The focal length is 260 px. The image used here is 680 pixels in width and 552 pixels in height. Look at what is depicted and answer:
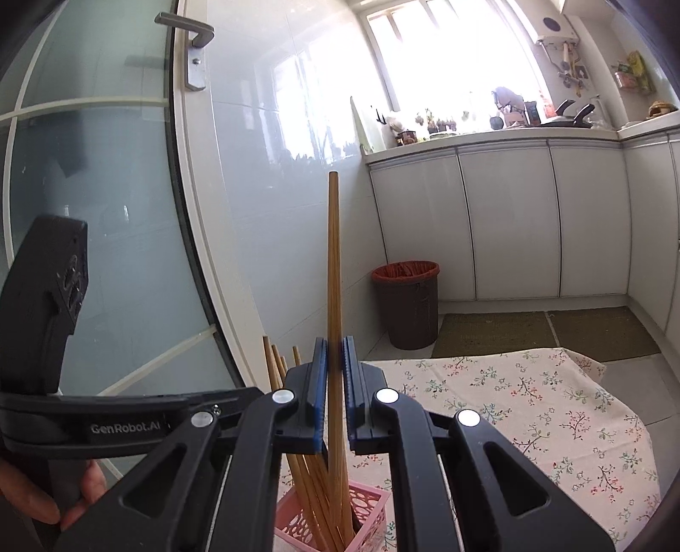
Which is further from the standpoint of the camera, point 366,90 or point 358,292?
point 366,90

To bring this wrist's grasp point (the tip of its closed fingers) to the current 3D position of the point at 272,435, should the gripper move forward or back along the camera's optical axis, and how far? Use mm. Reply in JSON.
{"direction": "back", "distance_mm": 69}

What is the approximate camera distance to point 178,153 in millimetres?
292

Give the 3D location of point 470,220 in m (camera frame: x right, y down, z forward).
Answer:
(0.543, -0.246, 0.933)

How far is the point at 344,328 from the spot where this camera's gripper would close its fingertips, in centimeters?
75.9

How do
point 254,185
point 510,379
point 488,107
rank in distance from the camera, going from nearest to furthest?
point 510,379, point 254,185, point 488,107

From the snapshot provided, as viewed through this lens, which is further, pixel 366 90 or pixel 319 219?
pixel 366 90

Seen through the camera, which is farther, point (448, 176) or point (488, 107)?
point (488, 107)

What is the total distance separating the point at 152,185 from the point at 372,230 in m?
0.90

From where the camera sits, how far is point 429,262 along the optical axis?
3.270 feet

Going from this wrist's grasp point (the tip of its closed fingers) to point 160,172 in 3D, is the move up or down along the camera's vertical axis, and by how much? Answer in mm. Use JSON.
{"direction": "up", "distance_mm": 190}

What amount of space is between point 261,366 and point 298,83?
85.4 cm

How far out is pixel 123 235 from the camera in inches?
9.67

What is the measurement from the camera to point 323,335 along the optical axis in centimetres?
77.2

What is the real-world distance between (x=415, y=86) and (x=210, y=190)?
171.0 cm

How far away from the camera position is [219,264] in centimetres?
36.2

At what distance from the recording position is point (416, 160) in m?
0.96

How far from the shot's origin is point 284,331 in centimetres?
64.1

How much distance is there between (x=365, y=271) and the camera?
1012 millimetres

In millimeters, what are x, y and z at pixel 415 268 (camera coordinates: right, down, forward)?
(333, -54, 1064)

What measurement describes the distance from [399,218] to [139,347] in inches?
41.44

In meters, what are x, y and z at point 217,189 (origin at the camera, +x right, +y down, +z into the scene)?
(-0.181, -0.141, 0.356)

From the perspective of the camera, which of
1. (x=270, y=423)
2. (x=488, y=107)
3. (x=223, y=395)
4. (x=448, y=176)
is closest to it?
(x=270, y=423)

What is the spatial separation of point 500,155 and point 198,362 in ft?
3.67

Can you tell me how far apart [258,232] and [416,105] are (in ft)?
4.97

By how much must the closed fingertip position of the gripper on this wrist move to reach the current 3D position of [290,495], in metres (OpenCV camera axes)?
(-0.038, 0.141, 0.032)

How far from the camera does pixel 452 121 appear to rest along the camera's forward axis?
1.28m
